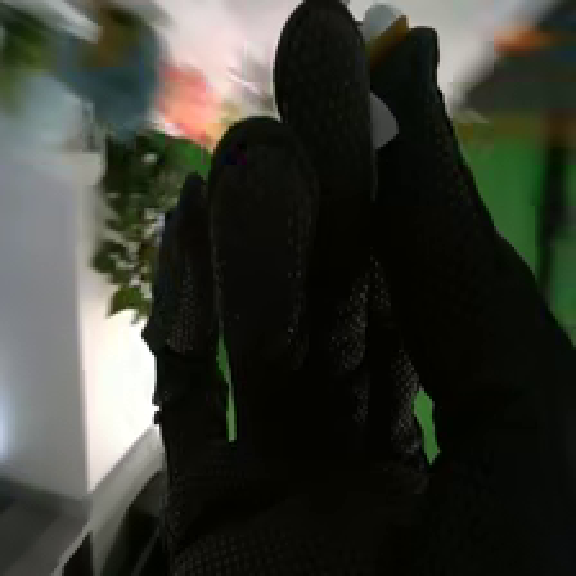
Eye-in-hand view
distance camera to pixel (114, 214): 103 in
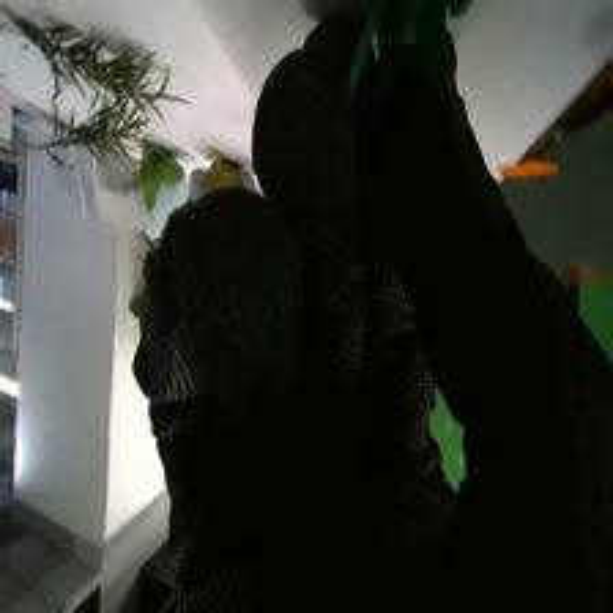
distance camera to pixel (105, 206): 103 in
